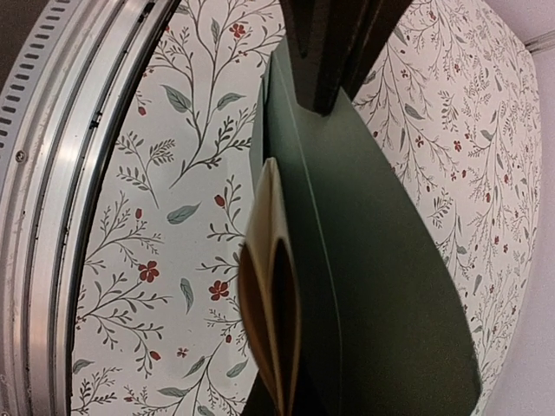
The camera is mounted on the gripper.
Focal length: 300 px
**Could you tell me how far apart the spot at pixel (120, 60) and the spot at pixel (153, 279) really are (centimeters)? Digits only.**
20

**Depth reading at the spot at pixel (401, 135) (centimeters)? Digits only.**
31

**Of the spot at pixel (342, 76) and the spot at pixel (494, 335), is the latter farther from the camera? Answer yes or no.**
Yes.

